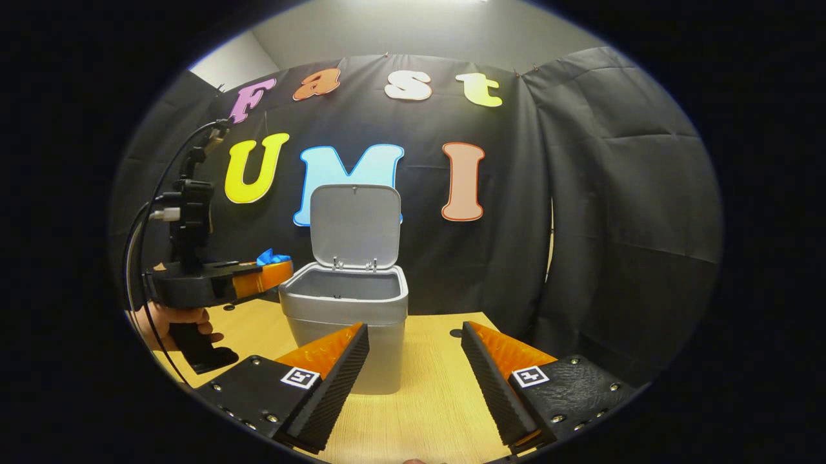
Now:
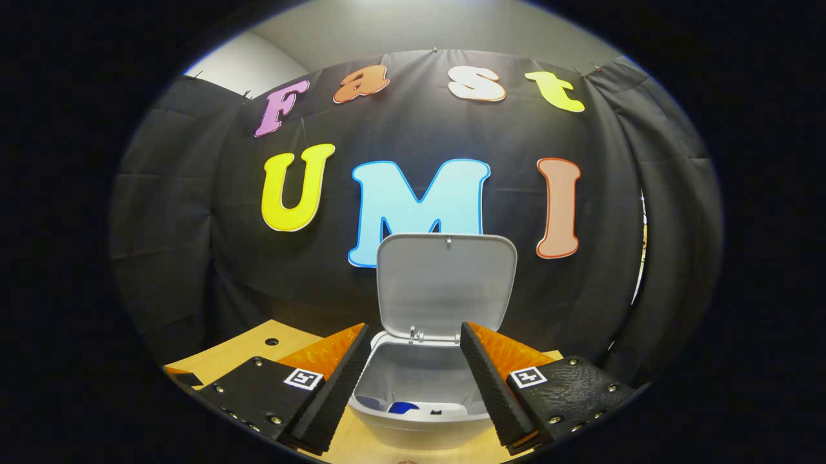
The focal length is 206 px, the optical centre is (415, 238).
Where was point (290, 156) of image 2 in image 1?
[253, 142]
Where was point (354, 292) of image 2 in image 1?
[297, 247]
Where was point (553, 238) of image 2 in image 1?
[456, 204]
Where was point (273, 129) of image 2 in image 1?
[240, 120]
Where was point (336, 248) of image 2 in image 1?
[285, 214]
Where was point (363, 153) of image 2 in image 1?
[310, 140]
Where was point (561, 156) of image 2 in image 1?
[466, 141]
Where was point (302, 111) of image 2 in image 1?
[266, 106]
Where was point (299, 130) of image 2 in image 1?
[262, 121]
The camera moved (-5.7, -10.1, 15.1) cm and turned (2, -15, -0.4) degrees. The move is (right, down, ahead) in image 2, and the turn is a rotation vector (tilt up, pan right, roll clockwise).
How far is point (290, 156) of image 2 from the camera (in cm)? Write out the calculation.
Same point in image 1: (253, 142)
Lens distortion: too large to triangulate
Estimated depth ≈ 54.9 cm
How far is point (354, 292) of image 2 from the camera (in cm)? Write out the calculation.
Same point in image 1: (297, 247)
Lens distortion: too large to triangulate
Estimated depth ≈ 54.0 cm
